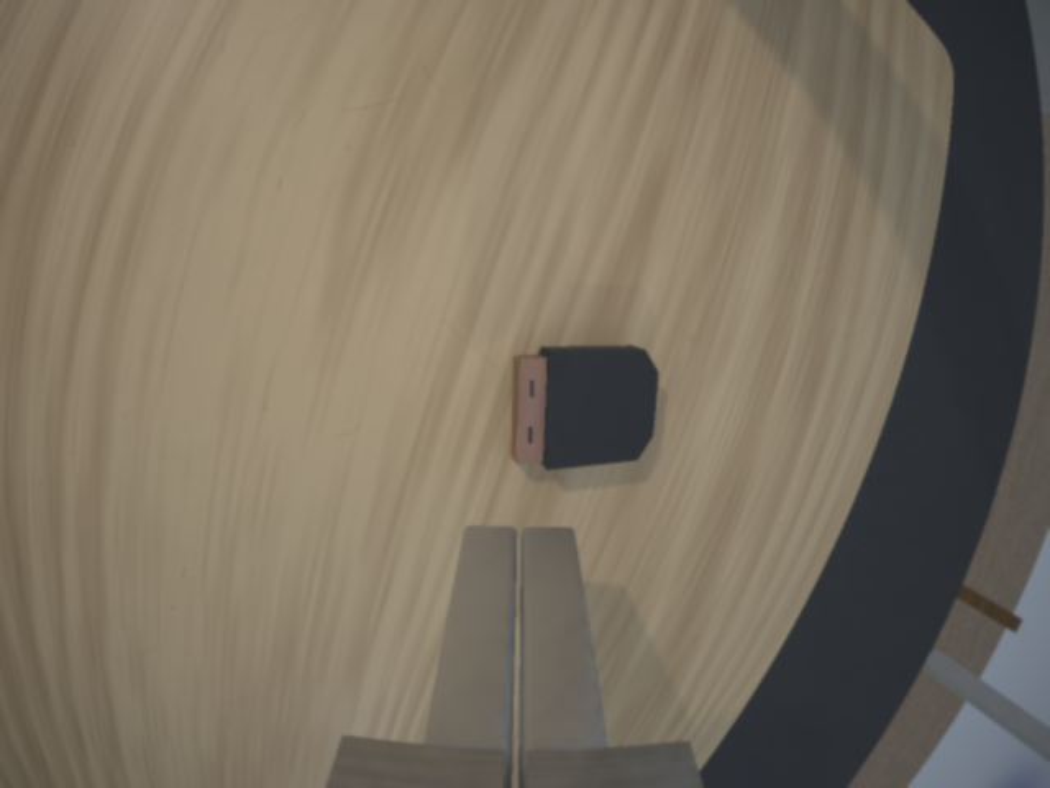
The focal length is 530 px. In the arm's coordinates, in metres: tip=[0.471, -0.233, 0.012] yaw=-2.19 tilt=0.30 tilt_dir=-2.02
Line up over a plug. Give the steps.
Plug: at (583, 406)
Going straight down, the gripper lands at: (488, 493)
Error right in the picture ≈ 0.026 m
Error up in the picture ≈ 0.029 m
Picture right, in the arm's axes = (cos(yaw), sin(yaw)) = (cos(-2.19), sin(-2.19)) = (-0.580, -0.814)
Picture up, in the arm's axes = (-sin(yaw), cos(yaw)) = (0.814, -0.580)
Move = error right × picture right + error up × picture up = 0.026 × (-0.580, -0.814) + 0.029 × (0.814, -0.580) = (0.009, -0.038) m
New position = tip + move = (0.471, -0.233) + (0.009, -0.038) = (0.480, -0.271) m
Distance to move = √(0.009² + (-0.038)²) = 0.039 m
Lined up before the move (within 0.02 m)? 0.039 ≥ 0.02, so no
